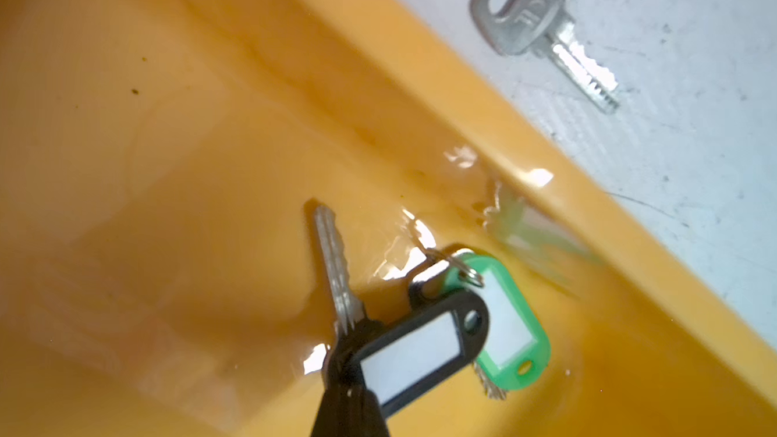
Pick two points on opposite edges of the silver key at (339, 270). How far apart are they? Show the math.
True span: about 3.5 cm
Edge pixels: (327, 207), (352, 329)
Span in the image = sqrt((352 - 327)^2 + (329 - 207)^2) = 125 px
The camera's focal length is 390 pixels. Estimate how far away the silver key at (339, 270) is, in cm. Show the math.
Depth = focal length * true span / span in the image = 390 * 3.5 / 125 = 10.9 cm
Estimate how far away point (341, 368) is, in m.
0.108
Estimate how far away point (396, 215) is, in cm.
10.7
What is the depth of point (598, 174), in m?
0.117
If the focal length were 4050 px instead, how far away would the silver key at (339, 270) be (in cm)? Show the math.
Depth = focal length * true span / span in the image = 4050 * 3.5 / 125 = 113.4 cm
